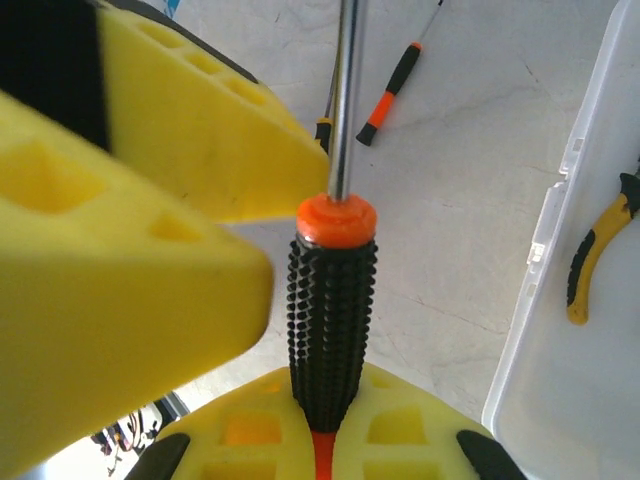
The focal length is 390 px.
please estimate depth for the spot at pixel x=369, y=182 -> 35.3 centimetres.
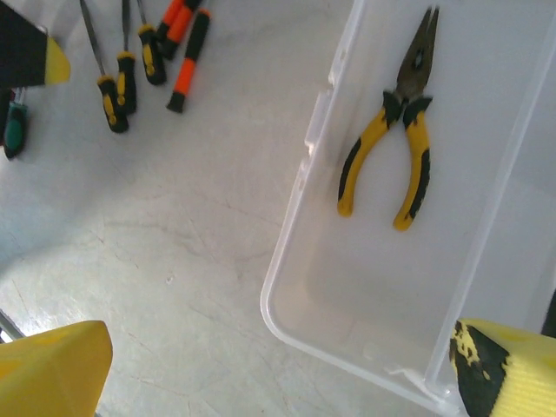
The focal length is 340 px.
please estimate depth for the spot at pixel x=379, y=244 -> 25.4 centimetres.
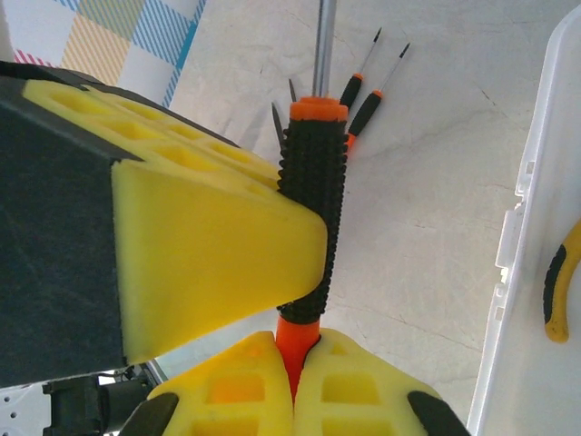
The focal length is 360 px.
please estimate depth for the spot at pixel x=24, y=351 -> 6.1 centimetres.
